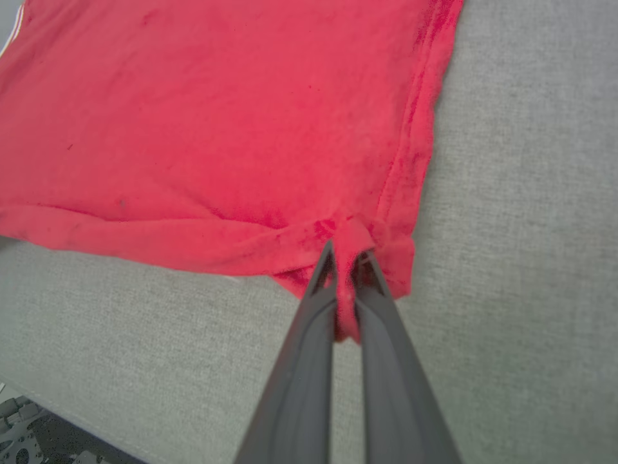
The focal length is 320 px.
point x=93, y=366 distance from lens (centimetres):
19.9
point x=616, y=111 distance from lens (centimetres):
13.5
point x=486, y=329 distance from lens (centimetres):
13.2
point x=475, y=321 distance from lens (centimetres):
13.4
point x=602, y=350 distance from lens (centimetres):
11.6
point x=177, y=429 distance from lens (centimetres):
17.2
point x=586, y=160 depth from viewpoint (centimetres):
13.4
